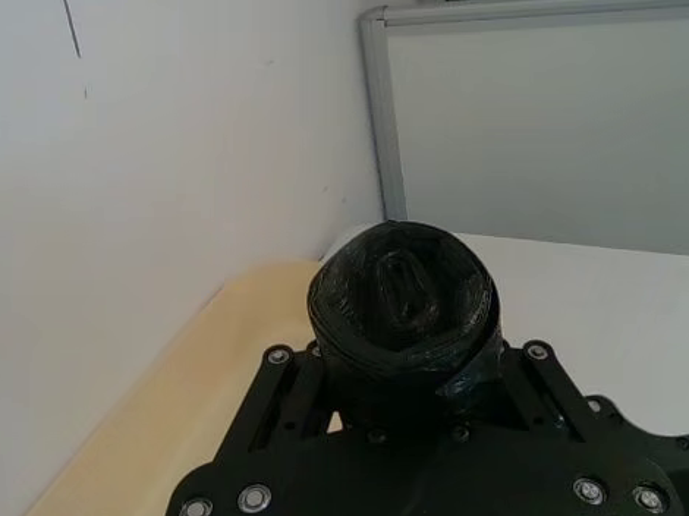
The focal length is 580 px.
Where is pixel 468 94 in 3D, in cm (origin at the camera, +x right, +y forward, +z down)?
(17.9, 81.5, -23.5)

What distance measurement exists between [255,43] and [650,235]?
0.630 m

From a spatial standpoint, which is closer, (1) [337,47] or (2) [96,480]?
(2) [96,480]

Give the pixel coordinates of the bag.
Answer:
(402, 301)

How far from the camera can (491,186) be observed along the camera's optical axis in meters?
0.876

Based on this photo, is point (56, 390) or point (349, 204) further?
point (349, 204)

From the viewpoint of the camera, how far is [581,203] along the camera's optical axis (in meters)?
0.842

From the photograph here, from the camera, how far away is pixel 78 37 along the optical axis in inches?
15.48

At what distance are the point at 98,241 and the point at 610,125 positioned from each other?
2.187ft

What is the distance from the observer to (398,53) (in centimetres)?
81.7

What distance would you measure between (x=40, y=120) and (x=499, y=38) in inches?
23.49

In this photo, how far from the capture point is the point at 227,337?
558 millimetres

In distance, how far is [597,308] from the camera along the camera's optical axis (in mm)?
627

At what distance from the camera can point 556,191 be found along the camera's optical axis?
845 millimetres

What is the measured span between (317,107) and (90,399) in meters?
0.424

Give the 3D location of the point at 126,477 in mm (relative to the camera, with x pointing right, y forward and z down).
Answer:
(-165, 452, 166)

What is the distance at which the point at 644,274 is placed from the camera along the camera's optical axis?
0.662 m

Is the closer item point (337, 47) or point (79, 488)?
point (79, 488)
